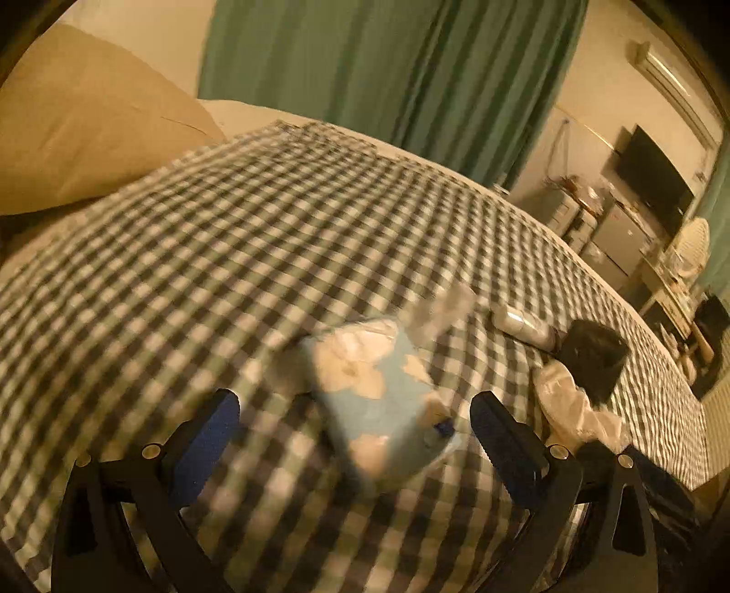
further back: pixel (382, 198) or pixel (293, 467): pixel (382, 198)
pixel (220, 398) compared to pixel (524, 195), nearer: pixel (220, 398)
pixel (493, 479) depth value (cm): 11.3
